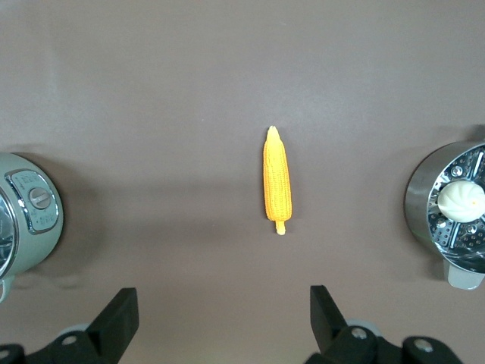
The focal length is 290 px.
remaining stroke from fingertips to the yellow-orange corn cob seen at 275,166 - 0.391 m
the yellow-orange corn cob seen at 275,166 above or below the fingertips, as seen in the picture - above
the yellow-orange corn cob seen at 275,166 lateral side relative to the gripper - right
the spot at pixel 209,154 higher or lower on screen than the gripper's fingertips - higher
